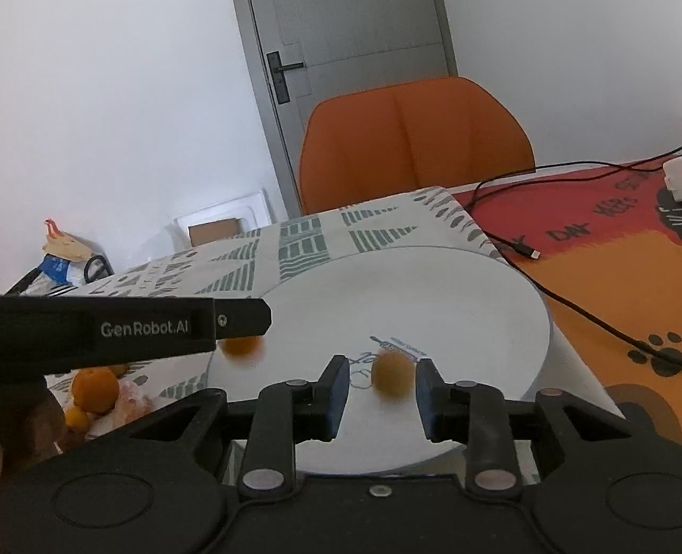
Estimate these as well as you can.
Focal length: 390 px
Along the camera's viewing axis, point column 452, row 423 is 4 inches out.
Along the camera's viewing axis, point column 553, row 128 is 39 inches out.
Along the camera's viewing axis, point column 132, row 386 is 12 inches out.
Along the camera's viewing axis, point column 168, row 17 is 54 inches out.
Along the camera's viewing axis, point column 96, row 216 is 68 inches out.
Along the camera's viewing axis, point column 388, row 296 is 12 inches out.
